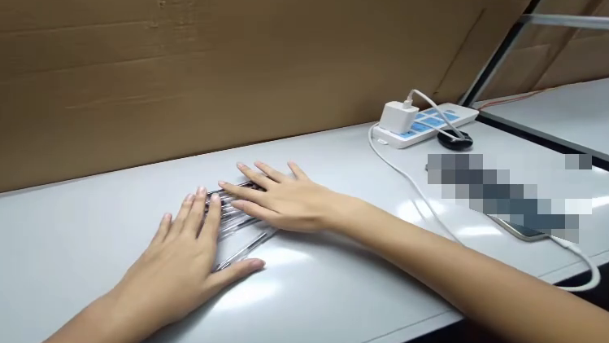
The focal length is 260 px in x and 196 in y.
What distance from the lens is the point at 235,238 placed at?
0.315m

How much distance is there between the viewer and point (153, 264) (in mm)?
236

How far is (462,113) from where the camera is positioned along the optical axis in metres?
0.560

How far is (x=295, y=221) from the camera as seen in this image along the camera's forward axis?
0.299 metres

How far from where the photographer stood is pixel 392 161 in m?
0.467

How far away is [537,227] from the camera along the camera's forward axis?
369mm

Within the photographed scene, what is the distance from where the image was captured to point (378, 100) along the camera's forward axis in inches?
20.33
